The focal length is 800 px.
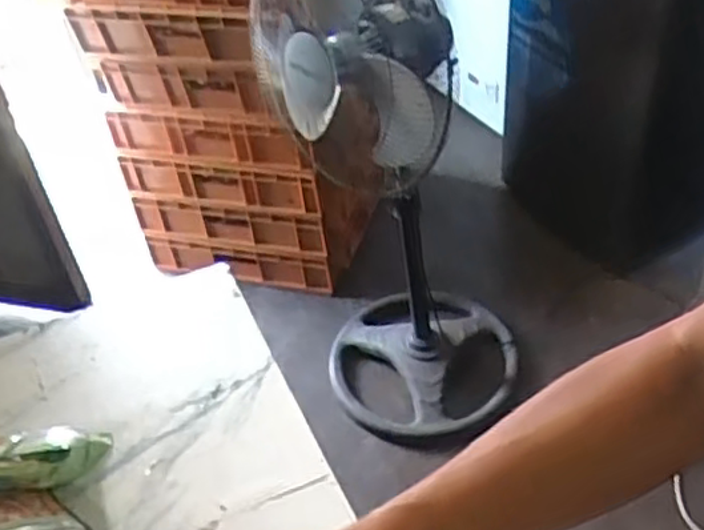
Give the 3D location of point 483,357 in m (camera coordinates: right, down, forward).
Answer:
(0.288, 0.203, 1.719)

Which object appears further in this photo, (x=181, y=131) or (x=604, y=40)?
(x=181, y=131)

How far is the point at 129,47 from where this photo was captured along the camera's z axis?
6.095 ft

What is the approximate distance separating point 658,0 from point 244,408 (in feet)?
3.846

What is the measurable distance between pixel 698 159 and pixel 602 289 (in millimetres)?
392

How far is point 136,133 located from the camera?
198.8cm

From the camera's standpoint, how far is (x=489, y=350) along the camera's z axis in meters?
1.741

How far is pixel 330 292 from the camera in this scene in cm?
212.8

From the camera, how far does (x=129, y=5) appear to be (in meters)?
1.778

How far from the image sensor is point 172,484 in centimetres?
78.2

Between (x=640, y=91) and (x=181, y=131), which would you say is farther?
(x=181, y=131)

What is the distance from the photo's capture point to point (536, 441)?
0.370 metres

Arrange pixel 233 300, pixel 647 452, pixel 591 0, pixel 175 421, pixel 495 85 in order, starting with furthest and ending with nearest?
pixel 495 85 → pixel 591 0 → pixel 233 300 → pixel 175 421 → pixel 647 452

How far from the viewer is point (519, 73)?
1.943 m

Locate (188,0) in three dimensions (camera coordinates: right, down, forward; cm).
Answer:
(-34.6, -55.9, 173.5)

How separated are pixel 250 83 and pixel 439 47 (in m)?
0.685

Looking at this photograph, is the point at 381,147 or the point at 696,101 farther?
the point at 696,101

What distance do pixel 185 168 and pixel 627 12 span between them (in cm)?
107.9

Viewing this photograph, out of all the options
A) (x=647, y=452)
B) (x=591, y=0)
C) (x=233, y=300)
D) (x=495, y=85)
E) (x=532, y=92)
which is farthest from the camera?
(x=495, y=85)

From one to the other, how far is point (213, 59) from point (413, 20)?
689 mm

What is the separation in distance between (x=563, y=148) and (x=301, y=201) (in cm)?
63.1

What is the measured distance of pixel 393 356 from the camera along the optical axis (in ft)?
6.169

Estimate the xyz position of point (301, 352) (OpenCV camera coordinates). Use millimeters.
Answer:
(-131, 229, 2080)
